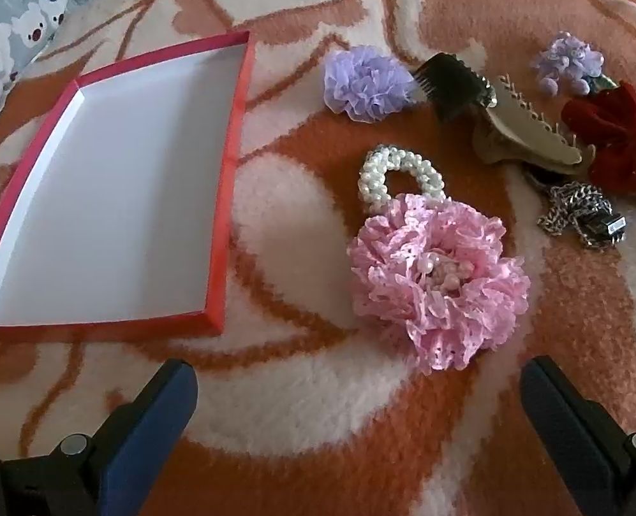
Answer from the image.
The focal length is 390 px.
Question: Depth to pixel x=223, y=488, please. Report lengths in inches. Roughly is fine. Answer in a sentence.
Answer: Pixel x=223, y=488 has a depth from the camera of 7 in.

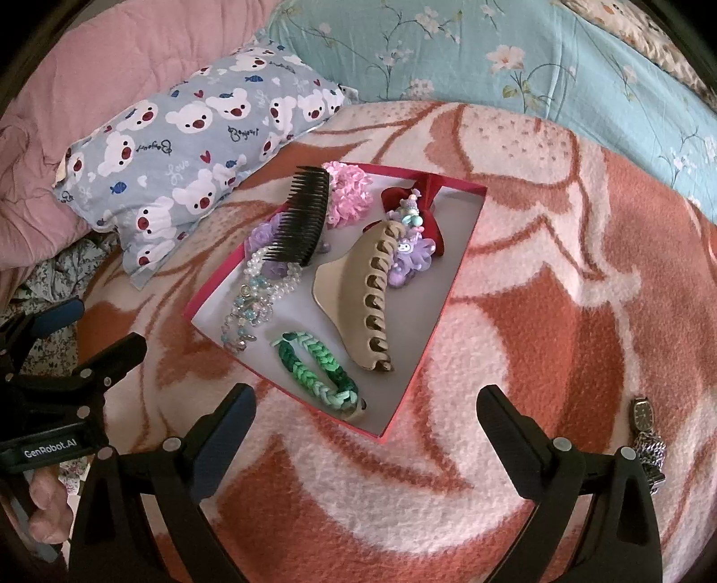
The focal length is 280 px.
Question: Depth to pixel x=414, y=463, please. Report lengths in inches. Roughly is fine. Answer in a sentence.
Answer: Pixel x=414, y=463 has a depth from the camera of 6 in.

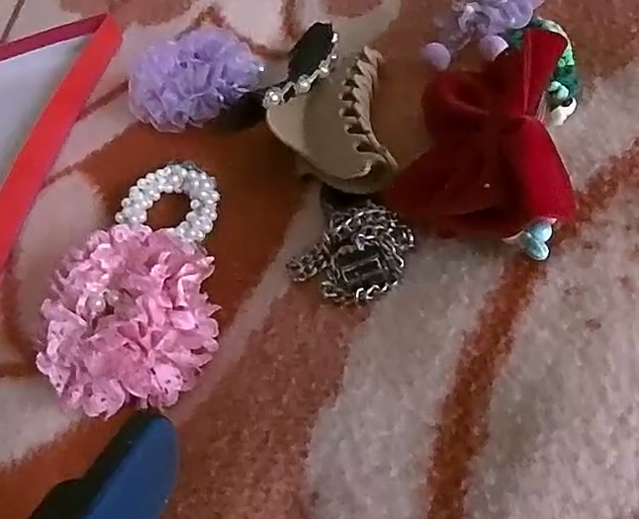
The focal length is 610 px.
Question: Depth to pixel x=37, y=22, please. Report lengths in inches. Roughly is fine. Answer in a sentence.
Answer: Pixel x=37, y=22 has a depth from the camera of 20 in.

